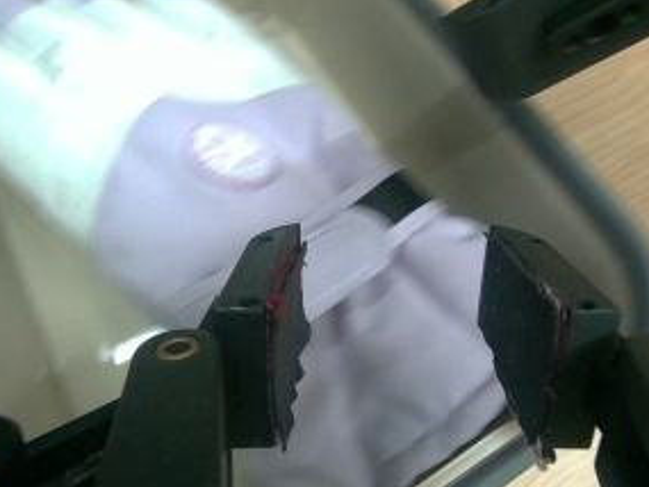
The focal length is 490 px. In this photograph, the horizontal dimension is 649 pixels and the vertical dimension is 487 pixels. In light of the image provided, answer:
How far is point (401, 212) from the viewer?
0.529ft

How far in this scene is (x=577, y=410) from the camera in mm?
75

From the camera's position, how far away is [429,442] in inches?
5.07

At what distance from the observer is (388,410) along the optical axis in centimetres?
13.2

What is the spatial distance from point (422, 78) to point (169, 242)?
0.123 meters

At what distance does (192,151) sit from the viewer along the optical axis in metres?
0.157

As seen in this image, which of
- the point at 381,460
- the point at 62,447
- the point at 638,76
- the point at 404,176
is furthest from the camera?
the point at 638,76

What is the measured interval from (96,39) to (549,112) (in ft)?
0.759

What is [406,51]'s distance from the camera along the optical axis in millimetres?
205

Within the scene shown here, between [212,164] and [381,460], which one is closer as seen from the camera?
[381,460]

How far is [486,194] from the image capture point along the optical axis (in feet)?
0.635

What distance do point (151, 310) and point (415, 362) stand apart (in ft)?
0.245

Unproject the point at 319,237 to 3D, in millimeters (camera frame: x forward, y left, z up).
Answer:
(149, 1, 2)

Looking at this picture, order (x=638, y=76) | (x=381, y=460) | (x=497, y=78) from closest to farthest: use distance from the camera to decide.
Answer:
(x=497, y=78) < (x=381, y=460) < (x=638, y=76)

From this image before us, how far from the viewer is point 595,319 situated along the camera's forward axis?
2.77 inches

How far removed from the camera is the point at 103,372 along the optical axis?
202 millimetres

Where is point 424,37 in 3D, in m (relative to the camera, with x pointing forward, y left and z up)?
(0.191, -0.039, 0.080)

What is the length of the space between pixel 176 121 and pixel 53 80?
4.6cm

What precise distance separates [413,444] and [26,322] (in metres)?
0.162

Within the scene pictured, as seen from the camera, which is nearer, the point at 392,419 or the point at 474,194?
the point at 392,419

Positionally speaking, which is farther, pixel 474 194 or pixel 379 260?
pixel 474 194

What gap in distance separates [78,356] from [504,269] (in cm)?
17.8

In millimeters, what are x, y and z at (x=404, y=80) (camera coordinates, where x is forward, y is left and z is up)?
(214, -35, 71)
